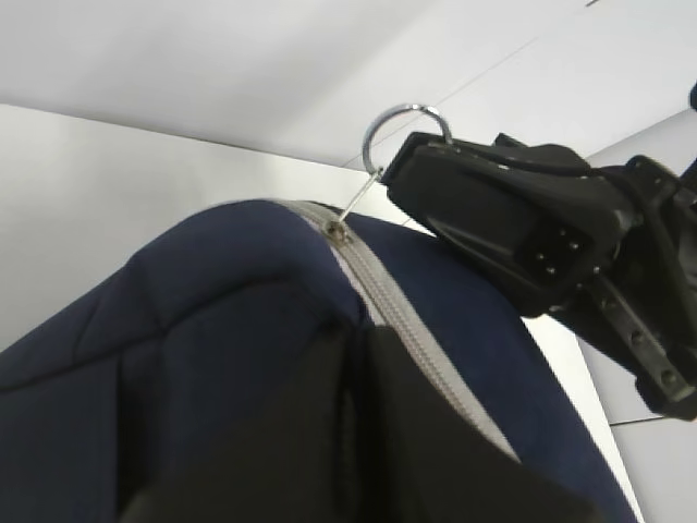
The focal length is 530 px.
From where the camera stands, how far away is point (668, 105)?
575 mm

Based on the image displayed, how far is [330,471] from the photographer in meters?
0.065

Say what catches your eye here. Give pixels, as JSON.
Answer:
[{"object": "zipper", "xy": [414, 327]}]

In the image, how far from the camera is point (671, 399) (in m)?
0.157

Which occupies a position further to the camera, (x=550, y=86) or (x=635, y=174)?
(x=550, y=86)

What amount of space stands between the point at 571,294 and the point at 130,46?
0.808 ft

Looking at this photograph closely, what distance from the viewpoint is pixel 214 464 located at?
2.54 inches

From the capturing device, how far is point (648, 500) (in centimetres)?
70.9

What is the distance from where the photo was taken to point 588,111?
53.1 centimetres

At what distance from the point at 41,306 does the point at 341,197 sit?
10.56 inches

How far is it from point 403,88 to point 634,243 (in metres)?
0.253

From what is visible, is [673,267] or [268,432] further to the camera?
[673,267]

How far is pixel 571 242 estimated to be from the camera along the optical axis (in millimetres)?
171

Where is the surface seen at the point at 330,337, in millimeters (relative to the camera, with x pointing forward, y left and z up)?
(107, 4, -19)

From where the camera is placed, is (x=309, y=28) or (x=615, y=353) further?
(x=309, y=28)

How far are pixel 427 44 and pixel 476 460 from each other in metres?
0.320

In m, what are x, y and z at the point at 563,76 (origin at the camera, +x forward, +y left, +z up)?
(0.442, -0.176, 0.136)

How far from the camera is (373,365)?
0.099 metres
